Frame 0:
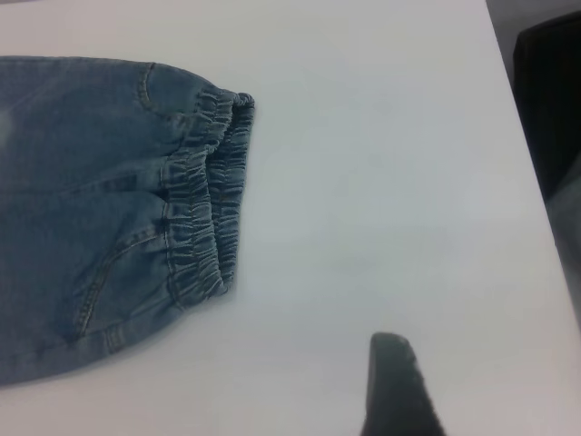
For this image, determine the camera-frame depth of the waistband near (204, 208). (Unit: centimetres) 48.2
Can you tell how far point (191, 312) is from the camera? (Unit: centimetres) 45.4
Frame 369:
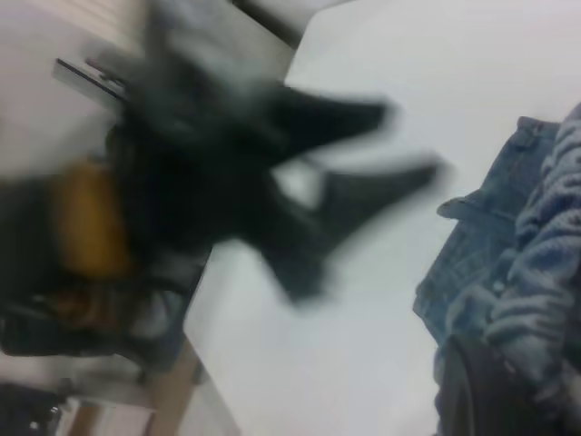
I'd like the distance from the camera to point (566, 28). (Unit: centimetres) 46.9
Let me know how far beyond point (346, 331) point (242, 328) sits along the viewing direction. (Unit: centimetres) 19.8
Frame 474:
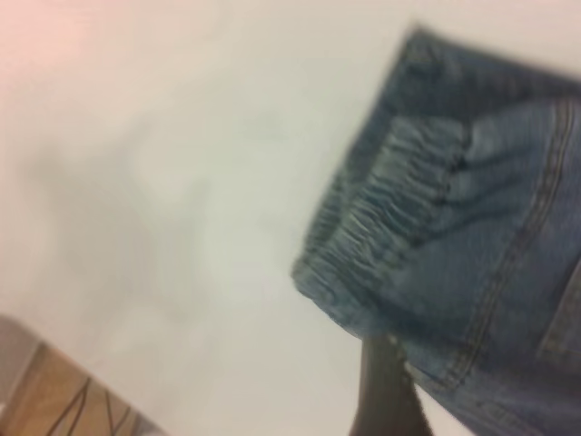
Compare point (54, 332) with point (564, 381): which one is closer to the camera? point (564, 381)
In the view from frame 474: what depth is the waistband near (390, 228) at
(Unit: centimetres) 37.3
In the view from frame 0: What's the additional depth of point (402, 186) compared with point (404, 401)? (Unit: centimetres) 40.4
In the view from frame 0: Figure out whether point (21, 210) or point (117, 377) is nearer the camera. point (117, 377)
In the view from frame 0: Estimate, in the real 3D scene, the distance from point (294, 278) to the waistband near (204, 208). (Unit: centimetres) 10.0
